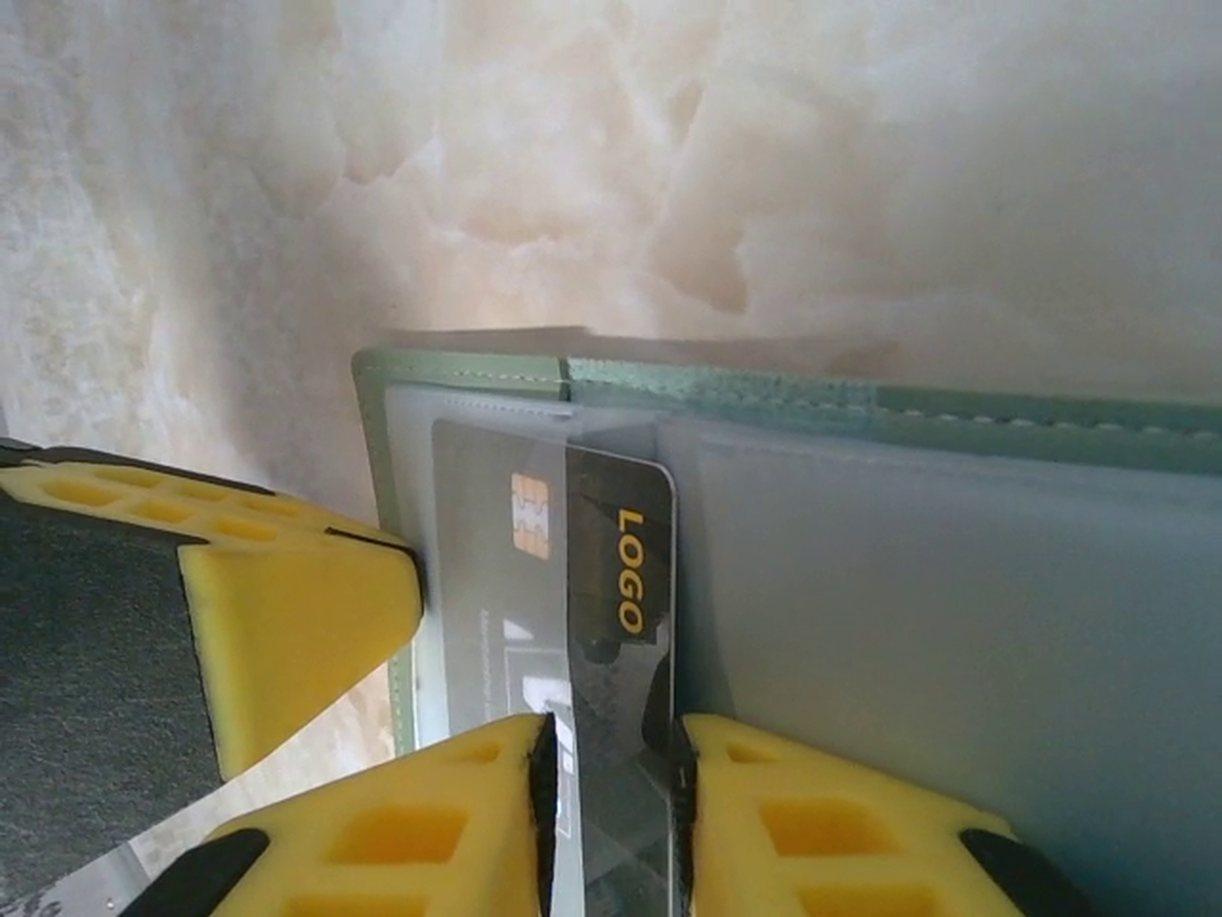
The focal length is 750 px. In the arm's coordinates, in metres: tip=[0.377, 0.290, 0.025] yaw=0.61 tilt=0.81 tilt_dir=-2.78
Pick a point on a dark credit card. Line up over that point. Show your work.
Dark credit card: at (625, 554)
Going straight down, the gripper lands at: (640, 735)
Gap right in the image: about -0.004 m
Gap up in the image: about 0.024 m
Image right, in the arm's axes = (cos(yaw), sin(yaw)) = (cos(0.61), sin(0.61)) = (0.820, 0.573)
Image up, in the arm's axes = (-sin(yaw), cos(yaw)) = (-0.573, 0.820)
Move = gap right * image right + gap up * image up = -0.004 * (0.820, 0.573) + 0.024 * (-0.573, 0.820) = (-0.017, 0.017) m
New position = tip + move = (0.377, 0.290) + (-0.017, 0.017) = (0.360, 0.307) m
Distance to move = sqrt((-0.017)^2 + 0.017^2) = 0.024 m
Lined up already (within 0.02 m)? 0.024 >= 0.02, so no
